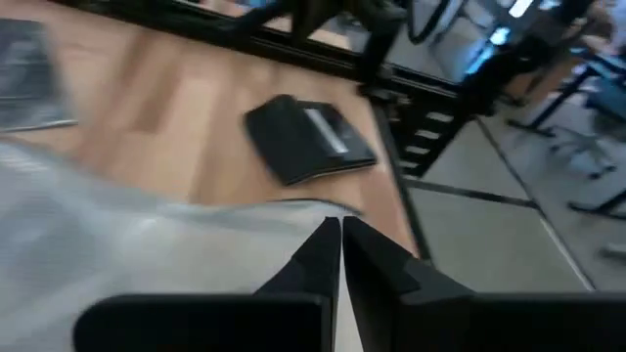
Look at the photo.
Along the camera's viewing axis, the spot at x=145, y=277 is 23 cm out.
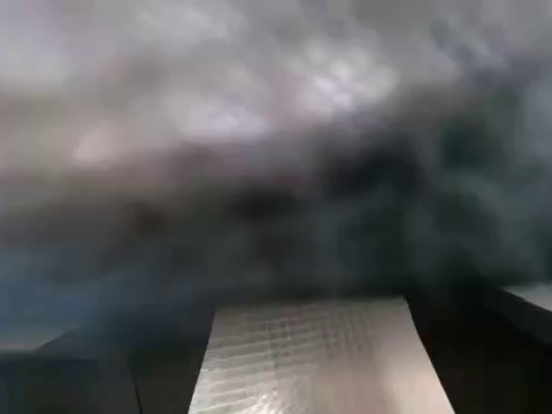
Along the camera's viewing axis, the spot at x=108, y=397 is 5 cm out.
